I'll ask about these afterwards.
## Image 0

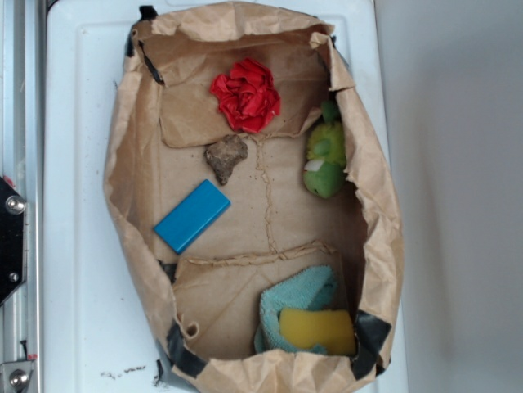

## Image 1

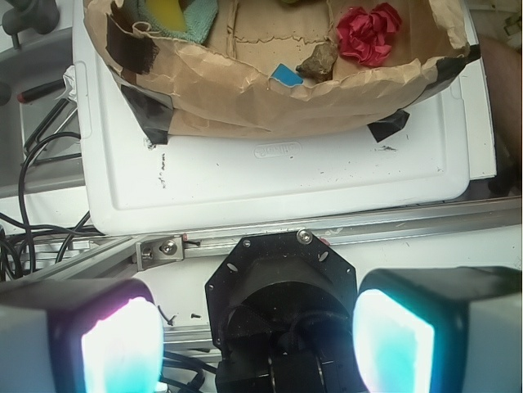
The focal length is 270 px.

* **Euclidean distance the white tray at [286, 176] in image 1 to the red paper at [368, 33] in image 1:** 0.162 m.
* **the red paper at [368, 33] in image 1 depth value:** 0.252 m.
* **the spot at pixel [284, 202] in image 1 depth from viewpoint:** 0.290 m.
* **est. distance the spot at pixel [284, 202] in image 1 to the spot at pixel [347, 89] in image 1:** 0.143 m.
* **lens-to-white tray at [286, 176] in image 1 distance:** 0.291 m.
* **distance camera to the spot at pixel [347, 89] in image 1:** 0.169 m.
